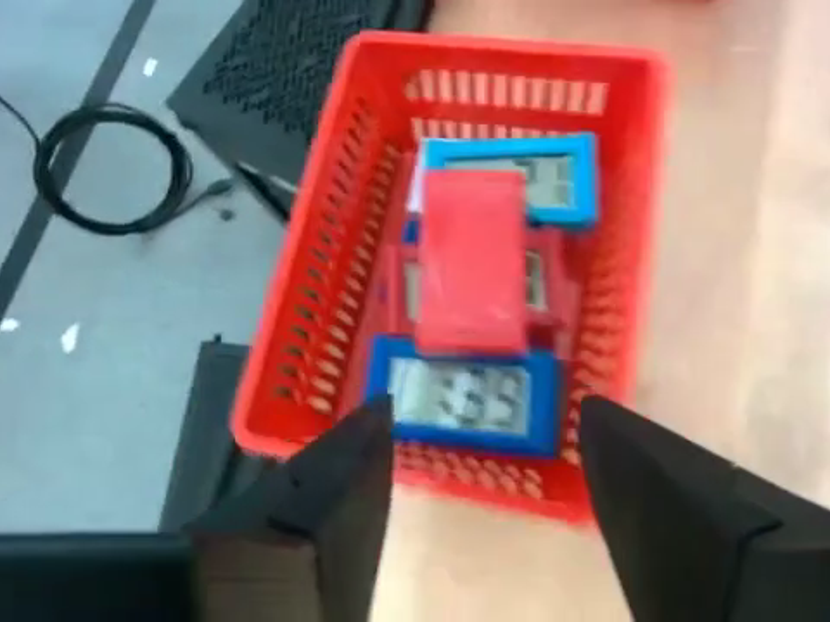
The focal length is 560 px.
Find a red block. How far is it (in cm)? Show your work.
Location: (472, 317)
Edges: (471, 171), (471, 353)
Size in the image = 353 - 171 = 182 px
Actual size: about 5.7 cm
Distance from the camera = focal length * actual size / size in the image = 560 * 5.7 / 182 = 17.5 cm
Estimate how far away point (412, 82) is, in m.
0.210
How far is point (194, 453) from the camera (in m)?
0.215
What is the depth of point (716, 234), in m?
0.210
